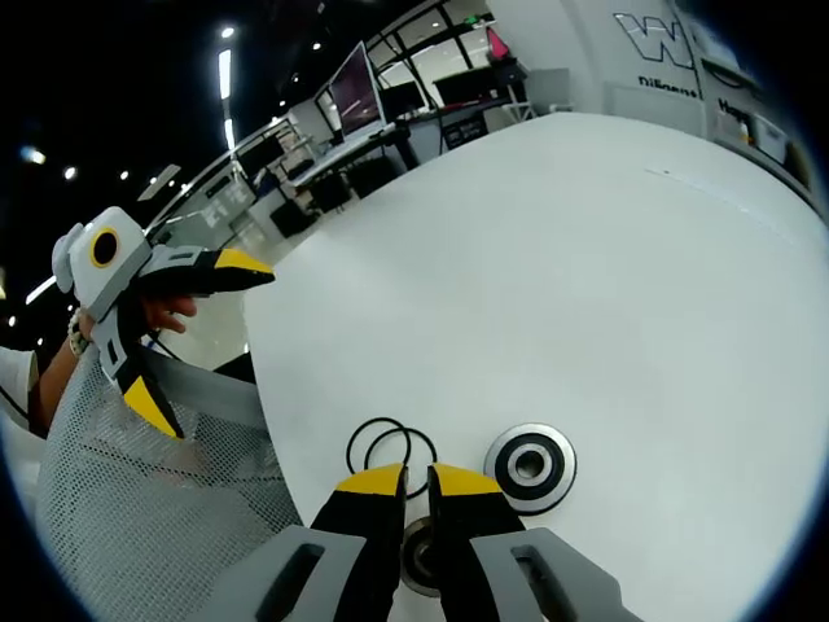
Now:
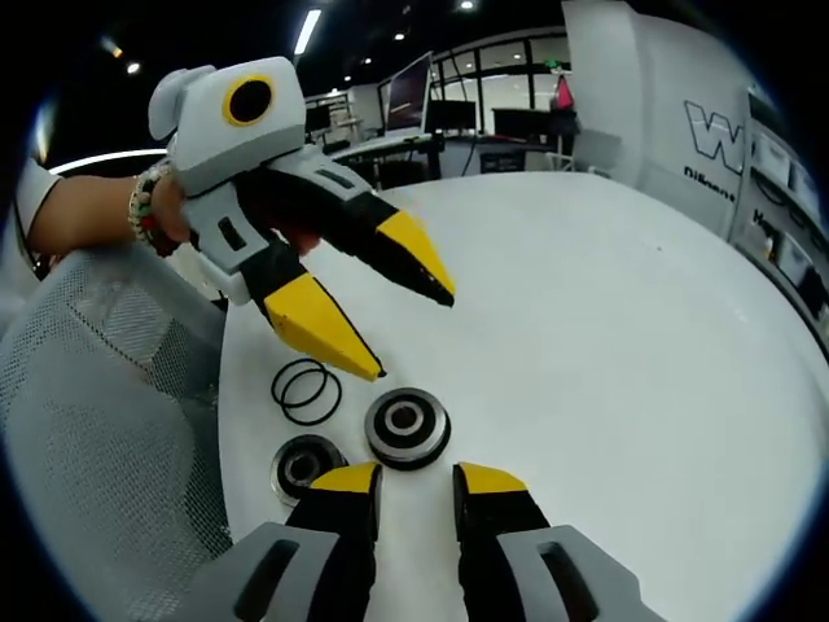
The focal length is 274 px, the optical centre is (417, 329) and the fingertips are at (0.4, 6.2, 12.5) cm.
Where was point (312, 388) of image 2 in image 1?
[401, 451]
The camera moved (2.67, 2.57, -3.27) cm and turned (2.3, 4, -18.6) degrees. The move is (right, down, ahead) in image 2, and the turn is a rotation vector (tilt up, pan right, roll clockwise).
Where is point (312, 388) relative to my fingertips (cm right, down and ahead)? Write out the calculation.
Match in image 1: (401, 451)
Lens distortion: small
Corrected for the turn = (401, 451) rotated by (-2.3, -4, 18.6) degrees = (340, 451)
Disparity in y = 451 − 388 = 63 px
Pixels from centre = 451 − 329 = 122 px
Depth = (focal length × move down − pixels from centre × move ahead) ÷ disparity = (274 × 2.57 − 122 × (-3.27)) ÷ 63 = (704.18 − (-398.94)) ÷ 63 = 1103.12 ÷ 63 = 17.5 cm
Right of the camera ≈ -7.2 cm
Down from the camera ≈ 4.0 cm
Offset = (right, down, depth) − fingertips = (-7.2, 4.0, 17.5) − (0.4, 6.2, 12.5) = (-7.6, -2.2, 5.0) cm
Between the fingers? no
